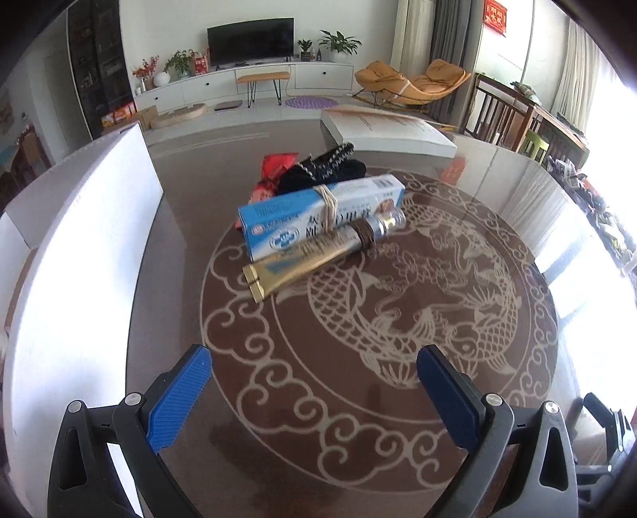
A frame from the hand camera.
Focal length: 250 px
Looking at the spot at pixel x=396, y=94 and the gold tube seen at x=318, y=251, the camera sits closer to the gold tube seen at x=318, y=251.
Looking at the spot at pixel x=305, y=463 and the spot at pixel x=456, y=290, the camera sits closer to the spot at pixel x=305, y=463.
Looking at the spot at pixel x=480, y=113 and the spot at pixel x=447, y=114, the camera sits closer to the spot at pixel x=480, y=113.
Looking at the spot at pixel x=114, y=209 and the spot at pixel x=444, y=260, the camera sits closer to the spot at pixel x=114, y=209.
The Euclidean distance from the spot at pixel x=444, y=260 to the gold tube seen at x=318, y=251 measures 11.7 centimetres.
